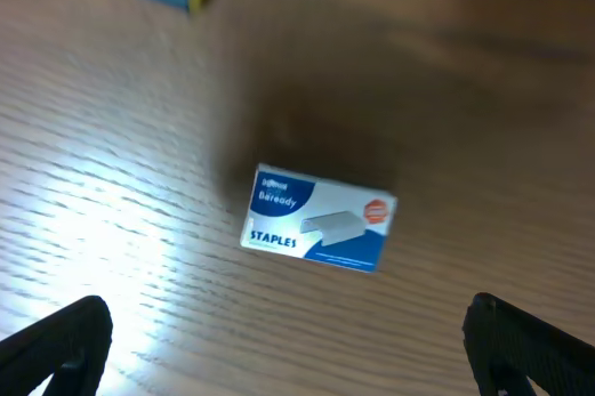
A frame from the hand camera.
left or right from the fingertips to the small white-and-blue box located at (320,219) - Right.
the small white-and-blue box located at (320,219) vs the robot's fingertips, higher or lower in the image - Higher.
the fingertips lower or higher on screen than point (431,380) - Higher.
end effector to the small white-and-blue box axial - 4.4 cm.
